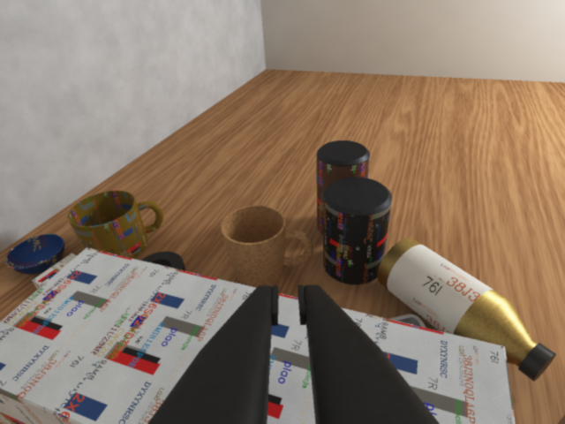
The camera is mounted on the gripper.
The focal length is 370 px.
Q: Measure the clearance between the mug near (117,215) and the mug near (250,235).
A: 12 centimeters
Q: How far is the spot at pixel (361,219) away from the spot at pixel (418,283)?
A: 9 centimeters
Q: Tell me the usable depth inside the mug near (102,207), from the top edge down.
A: 6 centimeters
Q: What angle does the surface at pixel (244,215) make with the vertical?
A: 2°
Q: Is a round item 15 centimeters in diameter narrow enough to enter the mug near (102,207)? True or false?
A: False
